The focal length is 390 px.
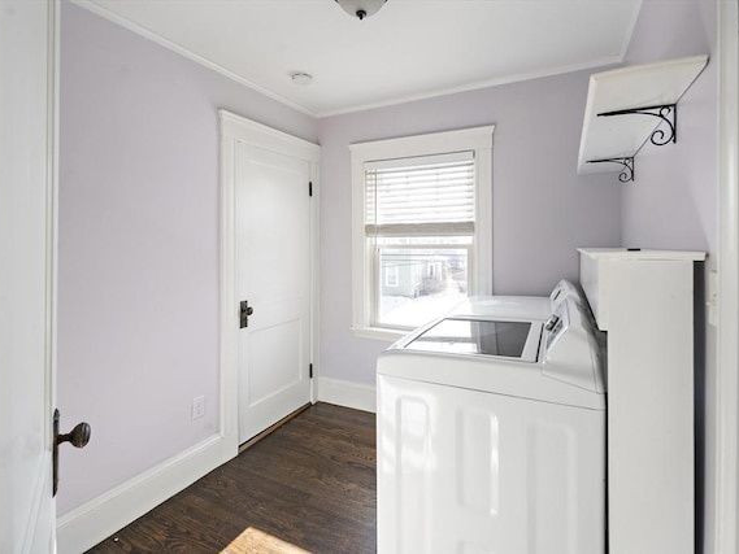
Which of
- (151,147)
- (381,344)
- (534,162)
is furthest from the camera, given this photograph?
(381,344)

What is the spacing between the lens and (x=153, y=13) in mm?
1925

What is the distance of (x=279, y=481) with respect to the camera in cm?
230

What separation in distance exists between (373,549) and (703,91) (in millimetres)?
2062

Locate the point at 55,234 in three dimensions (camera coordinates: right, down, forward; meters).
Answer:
(-0.56, -0.08, 0.72)

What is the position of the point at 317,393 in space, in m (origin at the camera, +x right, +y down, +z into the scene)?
(-0.45, 1.02, 3.44)

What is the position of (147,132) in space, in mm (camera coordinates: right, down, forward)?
(-1154, -751, 2077)

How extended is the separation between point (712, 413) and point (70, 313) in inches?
91.2

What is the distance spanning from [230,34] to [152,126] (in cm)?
64

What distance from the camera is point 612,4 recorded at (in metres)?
1.82

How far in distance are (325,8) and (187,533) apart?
2591 mm

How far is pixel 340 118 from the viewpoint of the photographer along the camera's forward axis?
328 centimetres

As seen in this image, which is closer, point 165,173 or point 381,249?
point 165,173

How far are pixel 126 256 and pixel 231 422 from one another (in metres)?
1.24

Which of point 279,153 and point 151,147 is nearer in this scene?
point 151,147

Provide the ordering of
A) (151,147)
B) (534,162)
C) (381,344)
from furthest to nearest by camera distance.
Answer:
1. (381,344)
2. (534,162)
3. (151,147)

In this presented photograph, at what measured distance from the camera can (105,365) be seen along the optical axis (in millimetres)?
1915

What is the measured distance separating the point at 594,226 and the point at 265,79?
7.78ft

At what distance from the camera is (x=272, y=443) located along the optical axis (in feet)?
9.03

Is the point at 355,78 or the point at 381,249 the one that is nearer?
the point at 355,78

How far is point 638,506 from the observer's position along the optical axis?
1039 millimetres

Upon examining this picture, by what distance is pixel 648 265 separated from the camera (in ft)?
3.34

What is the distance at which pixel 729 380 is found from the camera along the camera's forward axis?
802 millimetres
